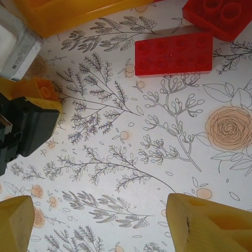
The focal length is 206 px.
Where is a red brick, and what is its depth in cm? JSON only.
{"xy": [173, 51], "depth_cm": 17.3}
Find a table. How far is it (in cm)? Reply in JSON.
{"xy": [148, 157], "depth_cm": 21.1}
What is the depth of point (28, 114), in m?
0.176
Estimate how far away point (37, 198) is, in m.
0.275
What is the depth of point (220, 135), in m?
0.183
